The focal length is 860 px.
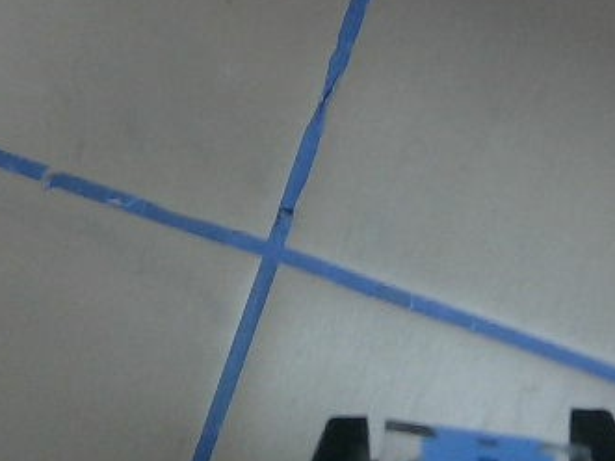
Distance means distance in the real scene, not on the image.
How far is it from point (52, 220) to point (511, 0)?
285mm

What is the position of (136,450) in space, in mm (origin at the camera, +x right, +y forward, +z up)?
(-100, 541, -130)

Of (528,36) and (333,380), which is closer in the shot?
(528,36)

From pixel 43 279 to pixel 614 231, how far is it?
328mm

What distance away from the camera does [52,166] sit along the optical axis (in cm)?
49.9

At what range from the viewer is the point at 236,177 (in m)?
0.49

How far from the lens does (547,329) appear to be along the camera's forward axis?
0.49m

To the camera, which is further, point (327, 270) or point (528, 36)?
point (327, 270)

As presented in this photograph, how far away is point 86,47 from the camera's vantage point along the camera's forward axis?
0.48m

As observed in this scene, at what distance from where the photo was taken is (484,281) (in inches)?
19.30

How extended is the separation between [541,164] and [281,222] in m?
0.15

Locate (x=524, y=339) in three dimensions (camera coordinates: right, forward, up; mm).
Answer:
(126, 496, -63)

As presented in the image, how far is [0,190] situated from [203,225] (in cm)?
11.5

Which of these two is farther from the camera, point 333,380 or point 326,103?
point 333,380

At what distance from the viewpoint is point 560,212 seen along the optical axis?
47.5cm

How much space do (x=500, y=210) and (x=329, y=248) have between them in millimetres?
100

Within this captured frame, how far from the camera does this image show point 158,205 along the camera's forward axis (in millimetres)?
499

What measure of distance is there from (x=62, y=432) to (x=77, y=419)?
0.01 meters

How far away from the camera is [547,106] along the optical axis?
460 millimetres

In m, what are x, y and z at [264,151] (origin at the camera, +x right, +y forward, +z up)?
(-0.024, 0.484, 0.044)

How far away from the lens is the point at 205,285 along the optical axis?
1.669 feet
